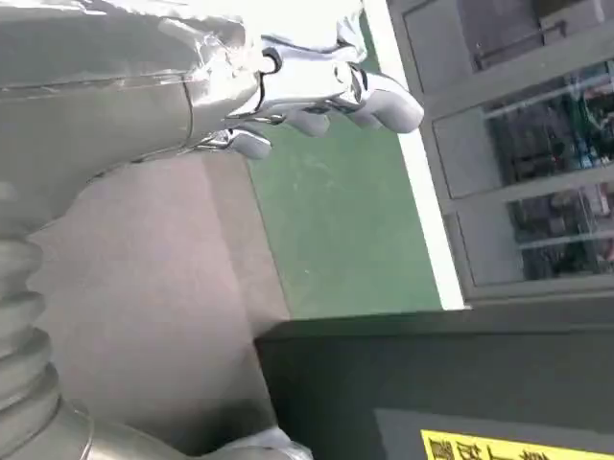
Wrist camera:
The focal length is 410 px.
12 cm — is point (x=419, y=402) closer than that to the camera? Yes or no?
no

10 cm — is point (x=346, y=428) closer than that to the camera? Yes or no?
no

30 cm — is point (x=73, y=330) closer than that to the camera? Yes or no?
yes

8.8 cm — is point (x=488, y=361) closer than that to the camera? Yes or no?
no

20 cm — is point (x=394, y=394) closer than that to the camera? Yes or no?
no

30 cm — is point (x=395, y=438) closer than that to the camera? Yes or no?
yes

